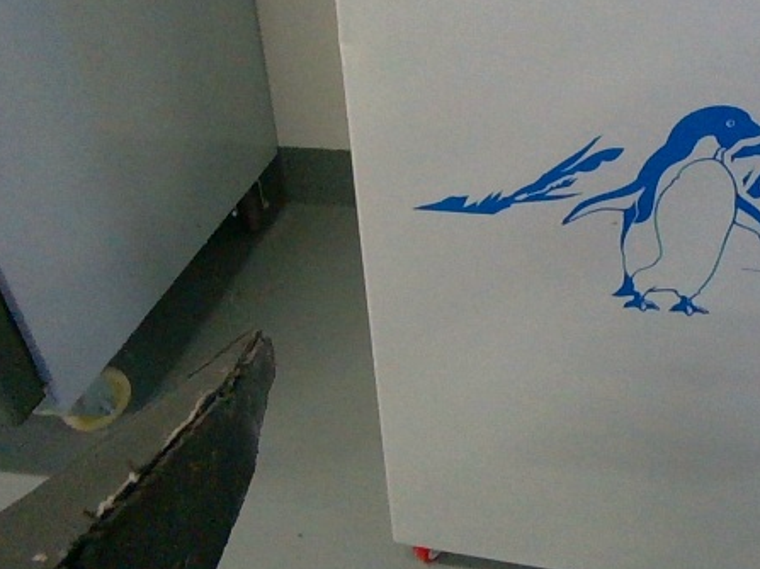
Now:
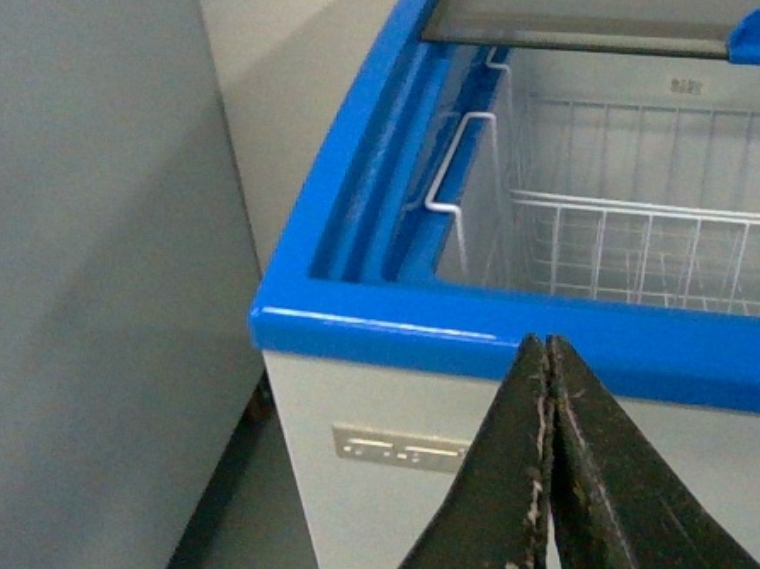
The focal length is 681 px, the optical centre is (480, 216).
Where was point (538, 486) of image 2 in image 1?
on the gripper
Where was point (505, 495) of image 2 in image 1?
on the gripper
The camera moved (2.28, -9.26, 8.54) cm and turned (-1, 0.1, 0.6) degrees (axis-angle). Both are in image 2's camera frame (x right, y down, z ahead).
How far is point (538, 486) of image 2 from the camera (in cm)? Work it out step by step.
Match in image 1: it moves with the camera, so can't triangulate
Depth ≈ 6.9 cm
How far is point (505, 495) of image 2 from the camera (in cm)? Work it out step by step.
Match in image 1: it moves with the camera, so can't triangulate
Depth ≈ 6.8 cm
